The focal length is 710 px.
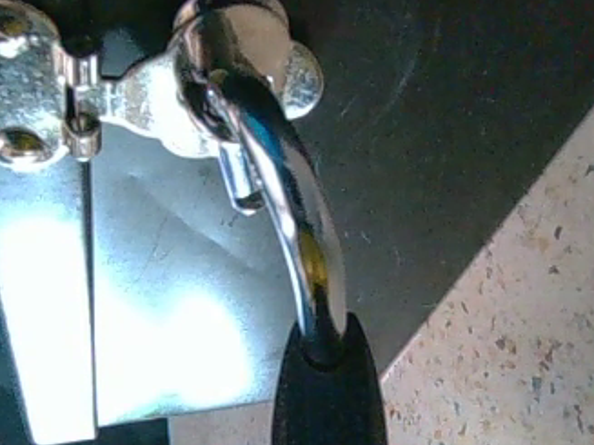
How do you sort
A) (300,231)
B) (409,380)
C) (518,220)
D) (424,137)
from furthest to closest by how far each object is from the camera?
1. (409,380)
2. (518,220)
3. (424,137)
4. (300,231)

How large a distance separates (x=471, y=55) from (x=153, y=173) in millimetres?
43

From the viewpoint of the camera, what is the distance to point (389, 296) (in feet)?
0.466

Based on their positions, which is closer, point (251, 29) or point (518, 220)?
point (251, 29)

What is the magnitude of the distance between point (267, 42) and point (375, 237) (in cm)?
5.1

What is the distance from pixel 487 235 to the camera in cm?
12.9

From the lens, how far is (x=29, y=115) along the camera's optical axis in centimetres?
7.7

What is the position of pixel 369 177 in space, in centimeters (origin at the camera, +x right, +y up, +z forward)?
(1.1, 0.7, 10.6)

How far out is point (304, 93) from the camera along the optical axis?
86 mm

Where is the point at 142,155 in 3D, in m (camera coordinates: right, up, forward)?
(-0.019, 0.008, 0.091)

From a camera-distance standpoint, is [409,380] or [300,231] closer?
[300,231]

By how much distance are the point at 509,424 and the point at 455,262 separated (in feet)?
0.104

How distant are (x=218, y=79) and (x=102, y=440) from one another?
2.344 feet

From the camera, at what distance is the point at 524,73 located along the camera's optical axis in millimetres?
94

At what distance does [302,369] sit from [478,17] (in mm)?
46

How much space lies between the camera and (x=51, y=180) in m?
0.090

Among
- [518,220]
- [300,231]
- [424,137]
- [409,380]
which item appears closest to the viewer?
[300,231]

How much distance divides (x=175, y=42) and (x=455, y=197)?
58 millimetres

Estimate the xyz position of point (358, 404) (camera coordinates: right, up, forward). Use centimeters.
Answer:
(0.7, -2.1, 8.1)

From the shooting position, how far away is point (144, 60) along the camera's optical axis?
7.8 centimetres

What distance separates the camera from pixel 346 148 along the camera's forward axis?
0.099 metres

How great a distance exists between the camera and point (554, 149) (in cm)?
11.0

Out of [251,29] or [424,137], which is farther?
[424,137]
